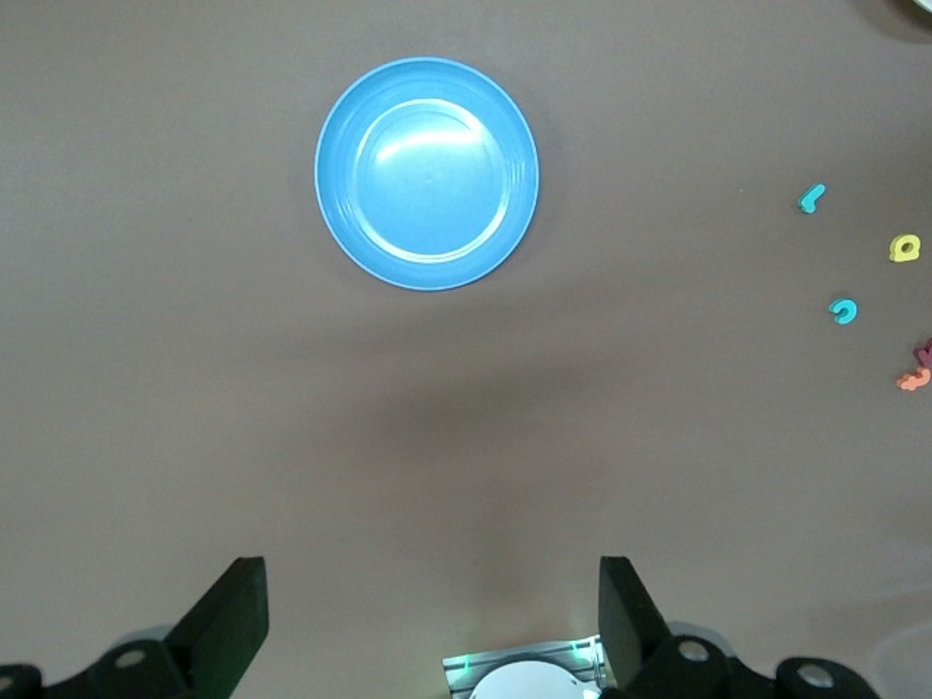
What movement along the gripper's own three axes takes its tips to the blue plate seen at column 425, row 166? 31mm left / 203mm up / 368mm forward
